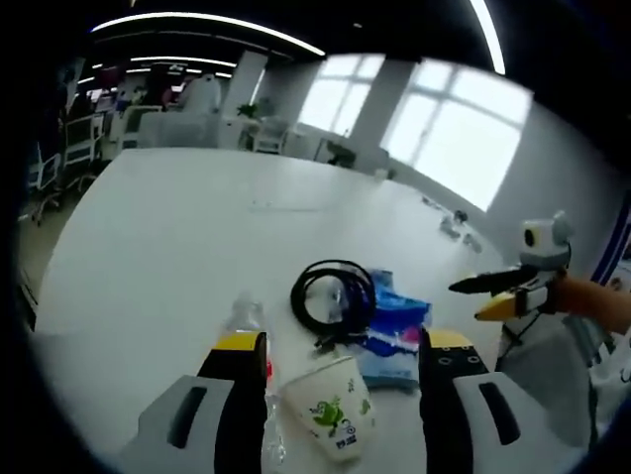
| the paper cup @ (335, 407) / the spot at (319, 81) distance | 4.84 m |
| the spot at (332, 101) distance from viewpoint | 3.37 m |
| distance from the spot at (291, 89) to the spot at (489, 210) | 4.74 m |
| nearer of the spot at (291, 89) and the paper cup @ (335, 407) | The paper cup @ (335, 407) |
